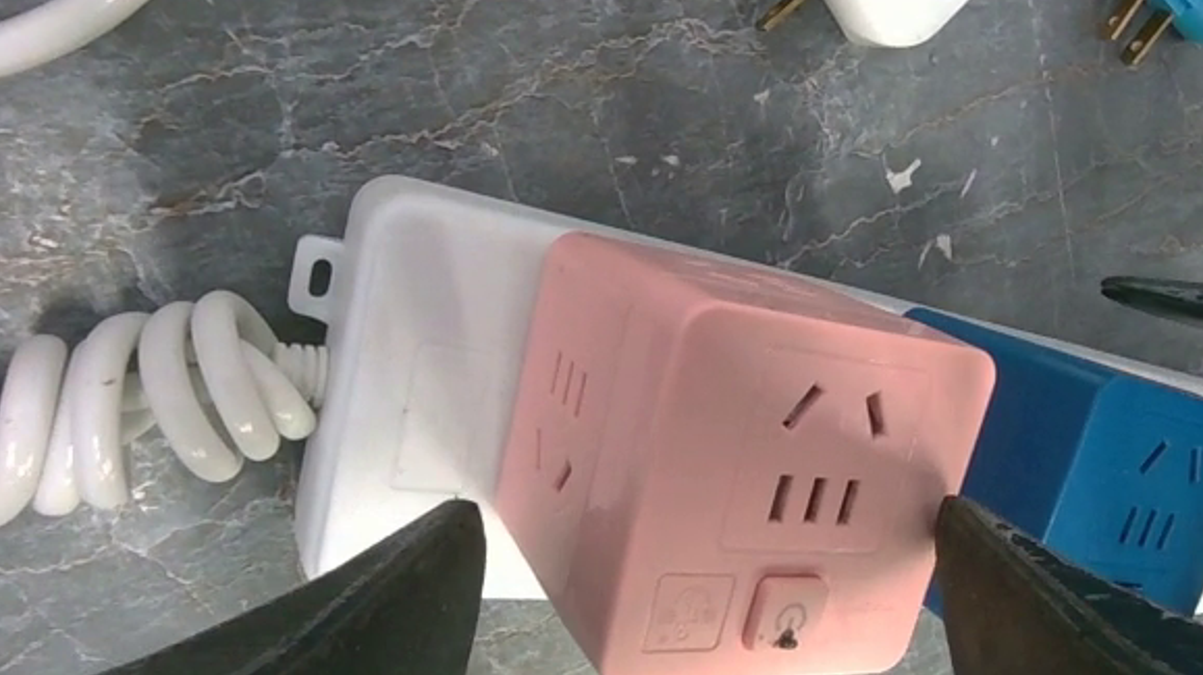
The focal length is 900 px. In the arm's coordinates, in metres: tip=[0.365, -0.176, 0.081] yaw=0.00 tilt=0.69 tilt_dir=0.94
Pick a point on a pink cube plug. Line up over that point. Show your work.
Pink cube plug: at (738, 451)
Where the gripper would land: (704, 515)
Gap right in the image ≈ -0.003 m
Gap up in the image ≈ 0.019 m
Image right, in the arm's axes = (cos(yaw), sin(yaw)) = (cos(0.00), sin(0.00)) = (1.000, 0.000)
Image up, in the arm's axes = (-sin(yaw), cos(yaw)) = (0.000, 1.000)
Move = gap right × image right + gap up × image up = -0.003 × (1.000, 0.000) + 0.019 × (0.000, 1.000) = (-0.003, 0.019) m
Target = tip + move = (0.365, -0.176) + (-0.003, 0.019) = (0.362, -0.157) m
Length of the move = √((-0.003)² + 0.019²) = 0.019 m
Already lined up (within 0.02 m)? 0.019 < 0.02, so yes
